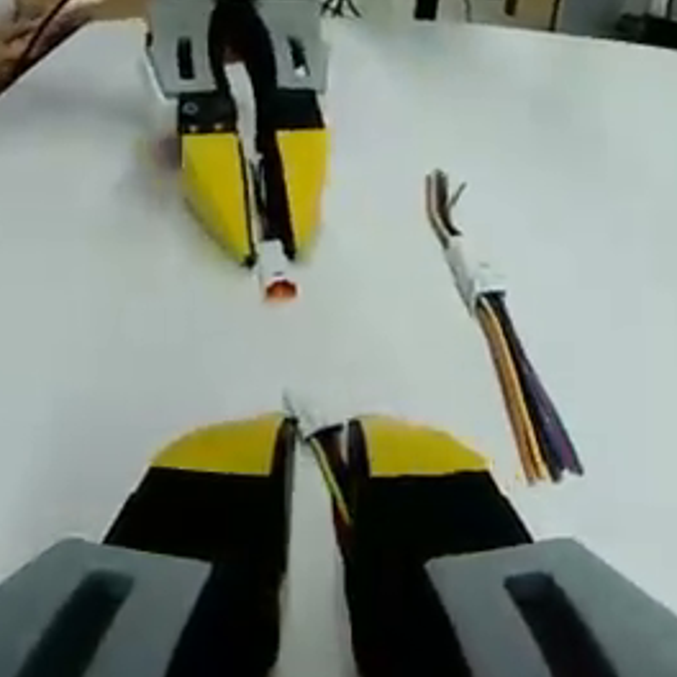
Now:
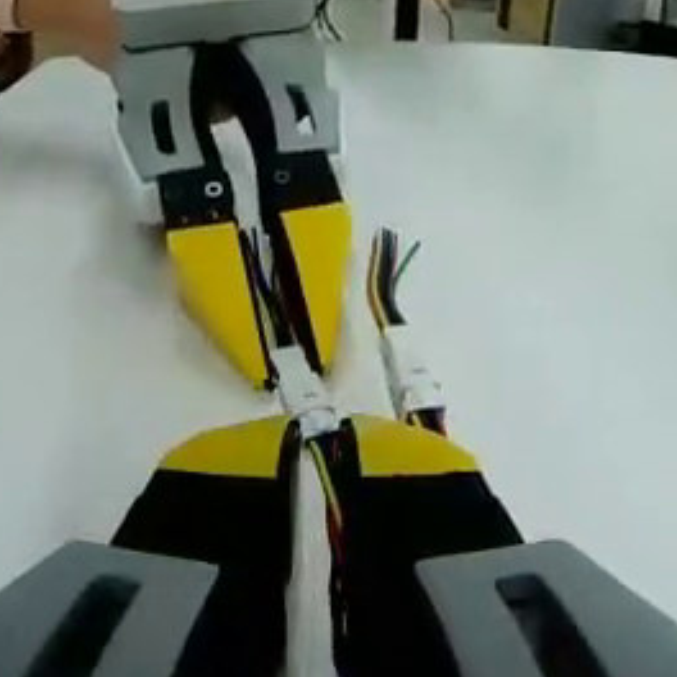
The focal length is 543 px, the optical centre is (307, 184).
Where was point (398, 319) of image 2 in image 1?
[454, 232]
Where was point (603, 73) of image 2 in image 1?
[610, 60]
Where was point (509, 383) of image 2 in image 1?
[546, 286]
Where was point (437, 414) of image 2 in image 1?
[497, 300]
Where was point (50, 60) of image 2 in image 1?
[96, 21]
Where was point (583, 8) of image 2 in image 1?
out of view
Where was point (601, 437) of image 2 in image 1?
[621, 329]
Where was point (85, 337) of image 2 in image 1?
[193, 246]
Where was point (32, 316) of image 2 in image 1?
[138, 231]
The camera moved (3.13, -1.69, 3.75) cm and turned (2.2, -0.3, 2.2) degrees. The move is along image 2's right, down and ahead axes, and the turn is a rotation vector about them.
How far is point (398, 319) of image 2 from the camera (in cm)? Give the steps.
Same point in image 1: (454, 232)
Lens distortion: small
Corrected for the turn = (454, 232) rotated by (-2.2, 0.3, -2.2) degrees = (460, 247)
Disparity in y = 247 - 319 = -72 px
Pixels from centre = 247 - 184 = 63 px
Depth = (focal length * move down - pixels from centre * move ahead) / disparity = (543 * (-1.69) - 63 * 3.75) / (-72) = (-917.67 - 236.25) / (-72) = -1153.92 / (-72) = 16.0 cm
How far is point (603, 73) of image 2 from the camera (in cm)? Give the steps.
Same point in image 1: (610, 60)
Lens distortion: too large to triangulate
Depth ~ 54.0 cm
